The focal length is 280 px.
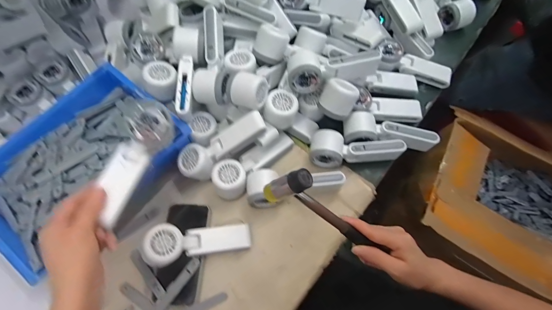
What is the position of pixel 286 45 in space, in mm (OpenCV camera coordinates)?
(20, -200, 509)

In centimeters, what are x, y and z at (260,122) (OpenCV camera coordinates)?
(-2.6, -5.4, 45.9)

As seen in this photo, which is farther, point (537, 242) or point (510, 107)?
point (510, 107)

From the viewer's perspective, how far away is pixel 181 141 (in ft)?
1.57

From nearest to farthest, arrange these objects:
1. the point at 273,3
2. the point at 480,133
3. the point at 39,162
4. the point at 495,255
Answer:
the point at 39,162
the point at 273,3
the point at 495,255
the point at 480,133

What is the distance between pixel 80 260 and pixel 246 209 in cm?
24.8

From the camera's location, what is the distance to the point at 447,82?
1.859 feet

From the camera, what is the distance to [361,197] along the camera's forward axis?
494 mm

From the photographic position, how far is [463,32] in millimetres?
630

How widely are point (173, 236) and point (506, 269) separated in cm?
77.0

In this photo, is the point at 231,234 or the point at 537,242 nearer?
the point at 231,234

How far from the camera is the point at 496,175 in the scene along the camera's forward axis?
2.837 ft

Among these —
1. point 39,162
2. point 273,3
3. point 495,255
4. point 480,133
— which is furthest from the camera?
point 480,133

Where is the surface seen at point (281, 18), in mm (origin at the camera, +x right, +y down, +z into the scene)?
(11, -265, 541)

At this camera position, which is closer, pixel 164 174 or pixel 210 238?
pixel 210 238

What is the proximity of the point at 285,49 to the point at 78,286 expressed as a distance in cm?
45.3

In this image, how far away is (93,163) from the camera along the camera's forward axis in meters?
0.46

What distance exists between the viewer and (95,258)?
30.3 centimetres

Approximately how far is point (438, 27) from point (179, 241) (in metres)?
0.65

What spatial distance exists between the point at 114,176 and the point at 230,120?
0.23m

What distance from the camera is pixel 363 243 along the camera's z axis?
1.166ft

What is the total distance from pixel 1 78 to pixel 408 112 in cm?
81.2

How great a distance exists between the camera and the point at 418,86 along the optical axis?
58.7 cm
